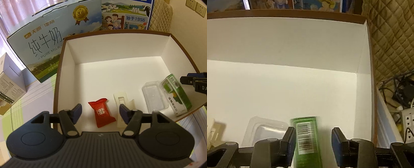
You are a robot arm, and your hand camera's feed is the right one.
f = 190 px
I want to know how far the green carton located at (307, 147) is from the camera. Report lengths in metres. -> 0.196
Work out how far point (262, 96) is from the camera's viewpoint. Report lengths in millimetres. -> 308
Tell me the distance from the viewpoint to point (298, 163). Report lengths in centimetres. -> 18.6
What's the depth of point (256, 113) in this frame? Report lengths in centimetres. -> 29.0
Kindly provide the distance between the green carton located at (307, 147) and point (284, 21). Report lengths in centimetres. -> 17.7
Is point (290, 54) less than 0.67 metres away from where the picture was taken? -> yes
